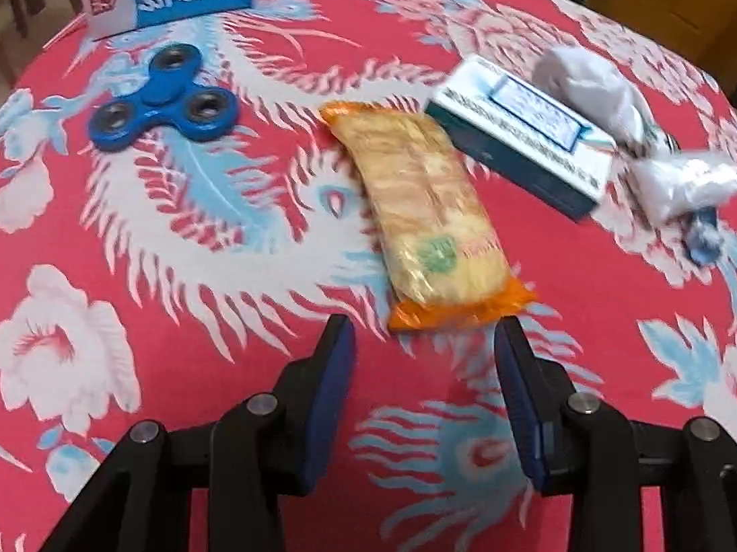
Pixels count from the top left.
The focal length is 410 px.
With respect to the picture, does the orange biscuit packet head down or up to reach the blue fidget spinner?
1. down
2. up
2
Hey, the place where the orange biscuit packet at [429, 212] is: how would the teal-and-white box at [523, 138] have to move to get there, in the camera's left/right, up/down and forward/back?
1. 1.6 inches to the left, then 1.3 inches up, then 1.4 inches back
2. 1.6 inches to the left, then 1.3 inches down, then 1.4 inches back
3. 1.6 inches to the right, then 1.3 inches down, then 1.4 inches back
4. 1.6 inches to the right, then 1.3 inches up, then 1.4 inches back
2
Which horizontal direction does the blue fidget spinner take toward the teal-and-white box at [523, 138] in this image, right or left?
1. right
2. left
1
